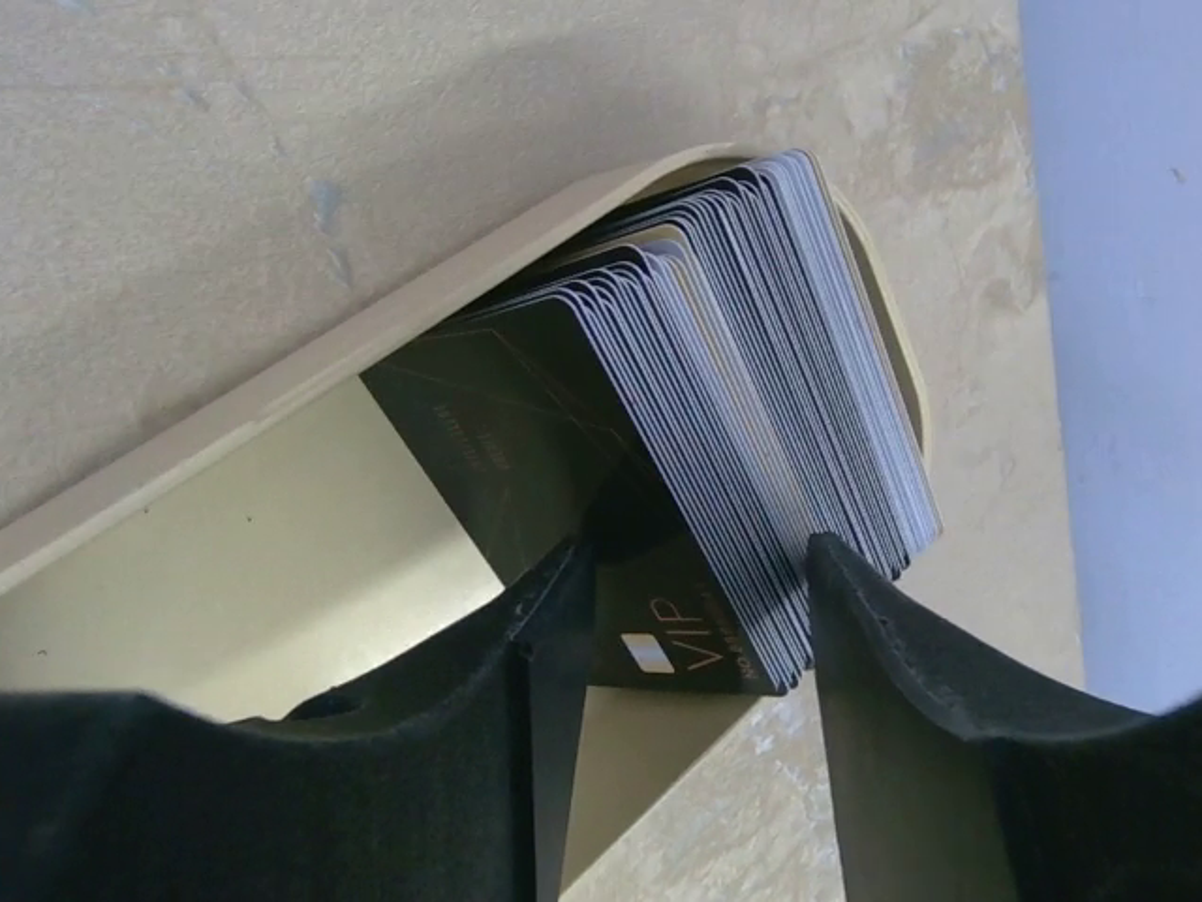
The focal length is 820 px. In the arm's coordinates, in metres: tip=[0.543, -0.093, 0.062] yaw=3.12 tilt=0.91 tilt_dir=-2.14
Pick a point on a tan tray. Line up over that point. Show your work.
Tan tray: pixel (252, 559)
Going straight down, the gripper lands at: (699, 547)
Offset right in the picture ≈ -0.069 m
Offset up in the picture ≈ -0.002 m
Picture right, in the arm's axes = (cos(yaw), sin(yaw)) = (cos(3.12), sin(3.12)) = (-1.000, 0.022)
Picture up, in the arm's axes = (-sin(yaw), cos(yaw)) = (-0.022, -1.000)
Move = offset right * picture right + offset up * picture up = -0.069 * (-1.000, 0.022) + (-0.002) * (-0.022, -1.000) = (0.069, 0.000) m
New position = tip + move = (0.543, -0.093) + (0.069, 0.000) = (0.612, -0.093) m
Length of the move = sqrt(0.069^2 + 0.000^2) = 0.069 m
Lined up already (within 0.02 m)? 0.069 >= 0.02, so no
